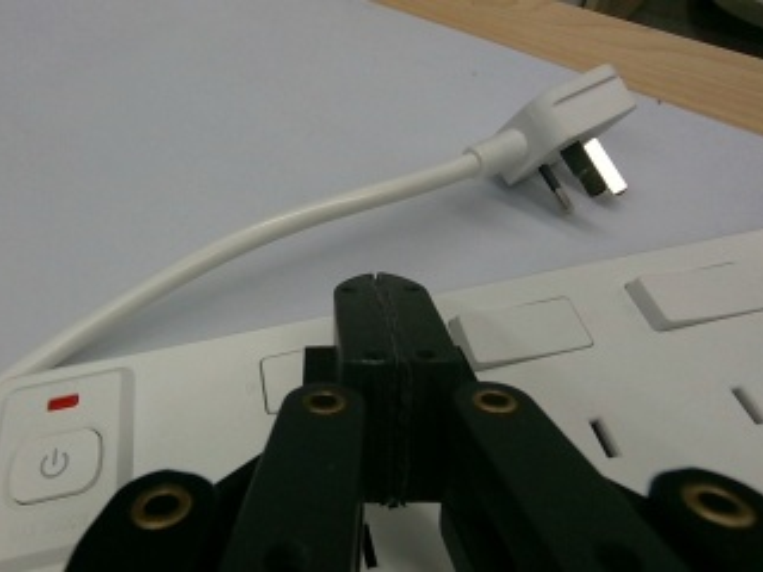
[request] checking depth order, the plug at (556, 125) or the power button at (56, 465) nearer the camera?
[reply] power button
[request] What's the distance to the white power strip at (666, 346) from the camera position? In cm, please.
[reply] 11.3
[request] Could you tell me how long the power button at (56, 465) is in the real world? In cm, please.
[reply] 1.8
